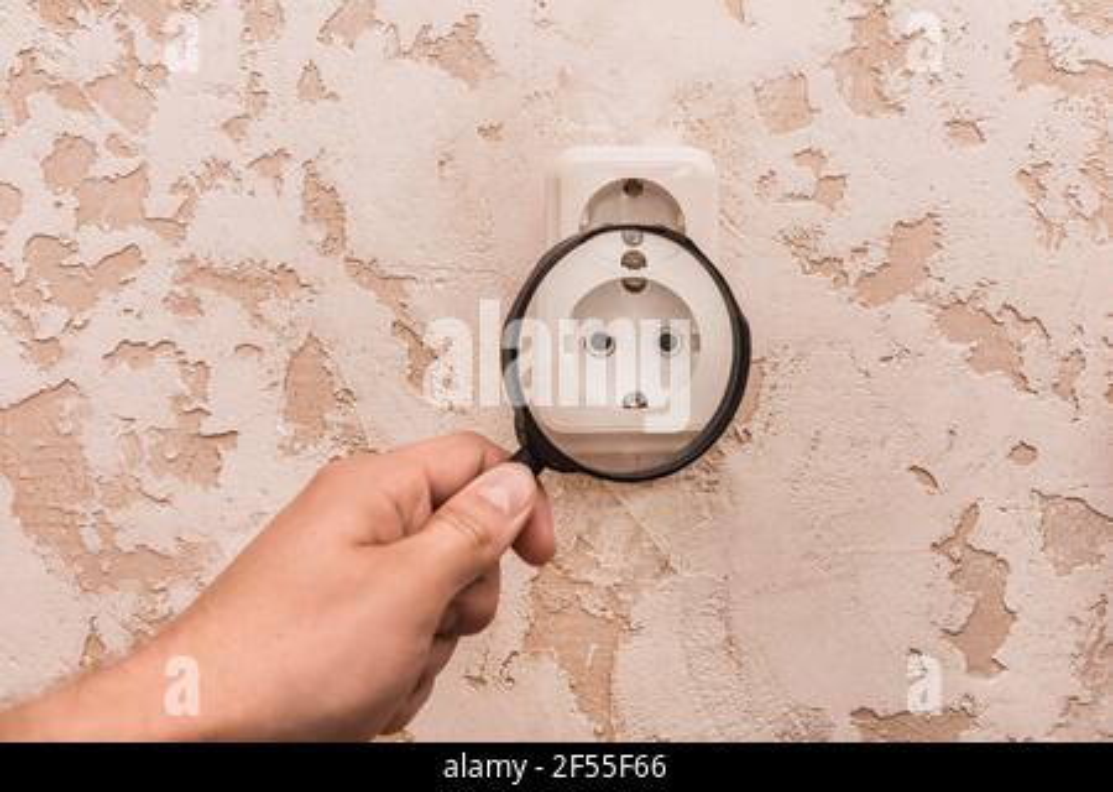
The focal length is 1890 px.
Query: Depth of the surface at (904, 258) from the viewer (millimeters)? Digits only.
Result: 768
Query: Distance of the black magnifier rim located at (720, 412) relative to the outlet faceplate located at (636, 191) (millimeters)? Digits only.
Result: 97
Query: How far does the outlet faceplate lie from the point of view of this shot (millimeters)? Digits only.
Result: 761
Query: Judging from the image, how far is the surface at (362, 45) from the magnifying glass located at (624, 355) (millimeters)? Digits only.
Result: 165
